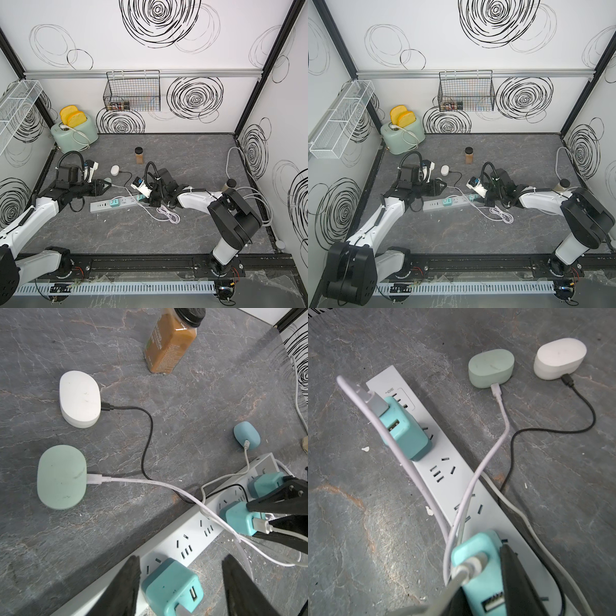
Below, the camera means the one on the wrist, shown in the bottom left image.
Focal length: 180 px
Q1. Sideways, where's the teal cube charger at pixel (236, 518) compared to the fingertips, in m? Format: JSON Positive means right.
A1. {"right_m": 0.077}

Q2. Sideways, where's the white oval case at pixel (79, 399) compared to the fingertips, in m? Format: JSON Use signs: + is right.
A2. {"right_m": -0.110}

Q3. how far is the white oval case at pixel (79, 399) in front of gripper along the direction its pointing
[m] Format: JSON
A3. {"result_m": 0.139}

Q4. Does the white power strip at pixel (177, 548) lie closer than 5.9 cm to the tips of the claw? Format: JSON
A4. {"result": false}

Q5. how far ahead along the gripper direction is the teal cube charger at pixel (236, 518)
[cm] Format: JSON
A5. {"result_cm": 12.1}

